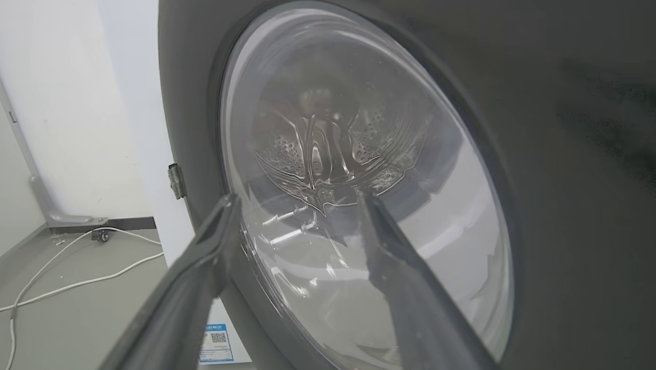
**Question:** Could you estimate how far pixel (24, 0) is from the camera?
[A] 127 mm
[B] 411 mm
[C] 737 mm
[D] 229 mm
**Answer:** C

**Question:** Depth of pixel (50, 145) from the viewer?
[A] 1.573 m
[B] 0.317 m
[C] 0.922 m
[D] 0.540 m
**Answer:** C

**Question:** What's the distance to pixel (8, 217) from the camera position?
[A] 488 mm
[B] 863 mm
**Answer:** B

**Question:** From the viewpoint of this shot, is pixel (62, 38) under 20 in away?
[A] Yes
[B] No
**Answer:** B

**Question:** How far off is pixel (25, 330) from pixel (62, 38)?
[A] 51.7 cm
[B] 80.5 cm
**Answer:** B

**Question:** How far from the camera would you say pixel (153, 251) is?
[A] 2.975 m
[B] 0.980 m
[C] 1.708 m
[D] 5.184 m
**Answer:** B

